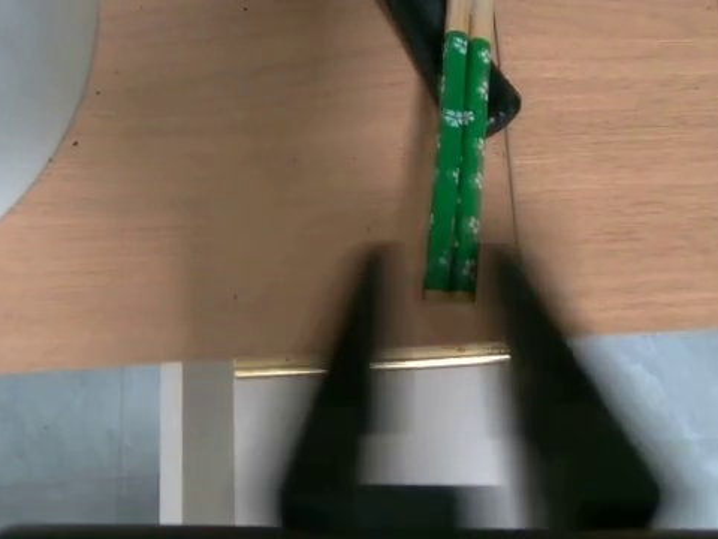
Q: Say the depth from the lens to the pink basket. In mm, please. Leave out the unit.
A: Not in this picture.
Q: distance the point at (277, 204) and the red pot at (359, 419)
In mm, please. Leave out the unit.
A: Can't see any red pot.
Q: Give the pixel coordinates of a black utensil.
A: (428, 44)
